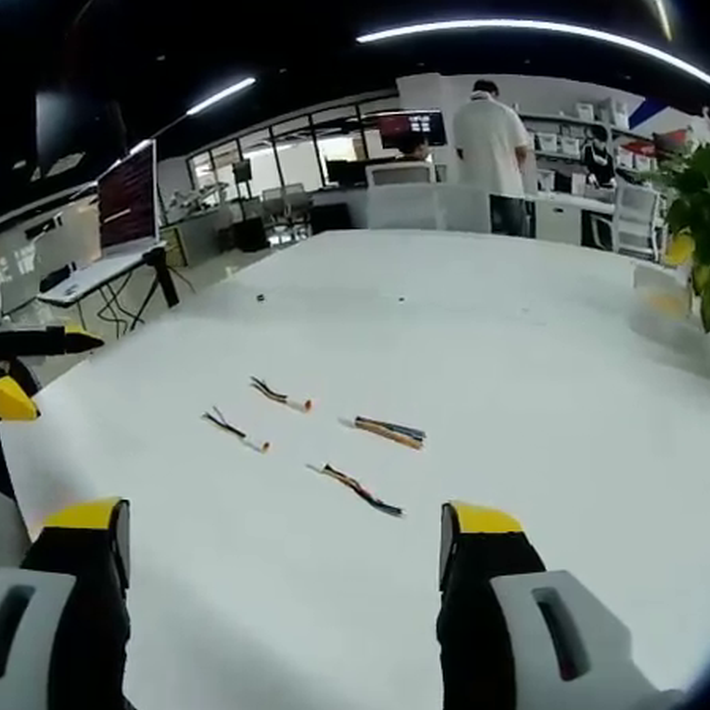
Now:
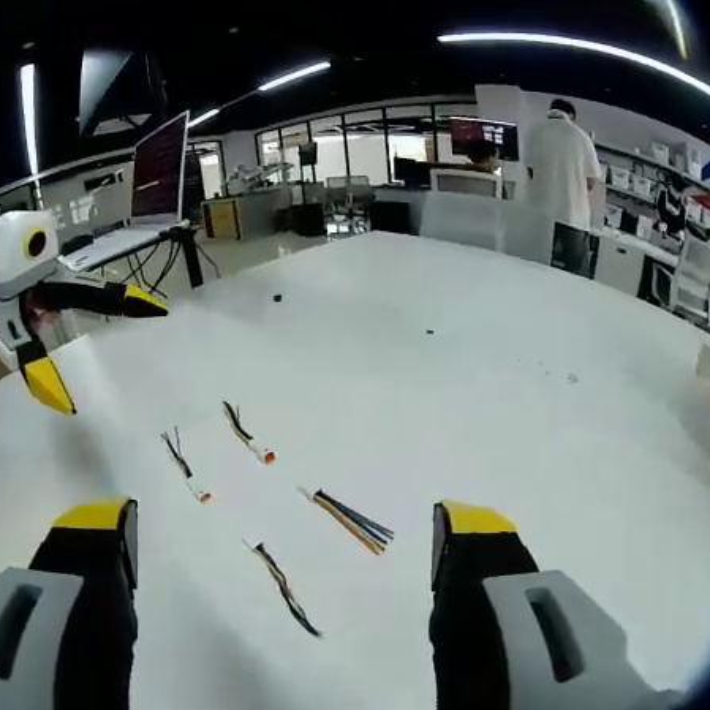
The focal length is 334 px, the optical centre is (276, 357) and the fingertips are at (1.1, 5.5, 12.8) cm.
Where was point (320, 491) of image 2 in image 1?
[359, 417]
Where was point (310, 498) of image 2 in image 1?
[352, 425]
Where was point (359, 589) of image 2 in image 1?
[416, 474]
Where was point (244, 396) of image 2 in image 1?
[265, 371]
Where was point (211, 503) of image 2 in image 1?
[270, 450]
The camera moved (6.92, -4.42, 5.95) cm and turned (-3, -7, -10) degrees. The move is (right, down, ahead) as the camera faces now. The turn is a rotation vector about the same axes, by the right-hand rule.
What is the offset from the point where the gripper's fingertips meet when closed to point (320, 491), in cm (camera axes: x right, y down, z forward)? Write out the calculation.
In image 1: (359, 417)
Lens distortion: too large to triangulate
Estimated depth ≈ 23.6 cm
Right of the camera ≈ 3.3 cm
Down from the camera ≈ 10.1 cm
Offset = (right, down, depth) − fingertips = (3.3, 10.1, 23.6) − (1.1, 5.5, 12.8) = (2.2, 4.6, 10.8) cm
Between the fingers? no
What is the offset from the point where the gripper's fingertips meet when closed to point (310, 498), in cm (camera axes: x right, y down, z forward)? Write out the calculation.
In image 1: (352, 425)
Lens distortion: too large to triangulate
Estimated depth ≈ 23.4 cm
Right of the camera ≈ 2.5 cm
Down from the camera ≈ 10.6 cm
Offset = (right, down, depth) − fingertips = (2.5, 10.6, 23.4) − (1.1, 5.5, 12.8) = (1.4, 5.1, 10.6) cm
Between the fingers? no
